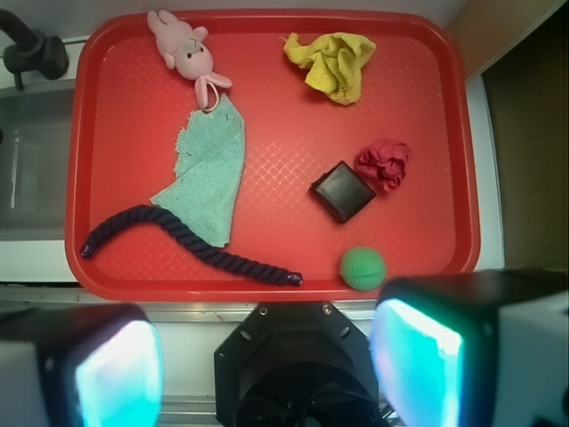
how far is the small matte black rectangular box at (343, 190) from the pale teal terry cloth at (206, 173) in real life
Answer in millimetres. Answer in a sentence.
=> The segment joining the pale teal terry cloth at (206, 173) and the small matte black rectangular box at (343, 190) has a length of 132 millimetres.
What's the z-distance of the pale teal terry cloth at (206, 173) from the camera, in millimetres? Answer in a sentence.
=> From where the picture was taken, the pale teal terry cloth at (206, 173) is about 286 millimetres away.
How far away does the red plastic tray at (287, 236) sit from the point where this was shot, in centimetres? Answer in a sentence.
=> The red plastic tray at (287, 236) sits 28.7 centimetres from the camera.
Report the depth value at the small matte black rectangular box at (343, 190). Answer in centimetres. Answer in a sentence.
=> Seen from the camera, the small matte black rectangular box at (343, 190) lies at a depth of 27.5 centimetres.
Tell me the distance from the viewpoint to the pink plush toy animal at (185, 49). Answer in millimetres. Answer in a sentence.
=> The camera sees the pink plush toy animal at (185, 49) at a depth of 277 millimetres.
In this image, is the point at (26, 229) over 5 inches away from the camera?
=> Yes
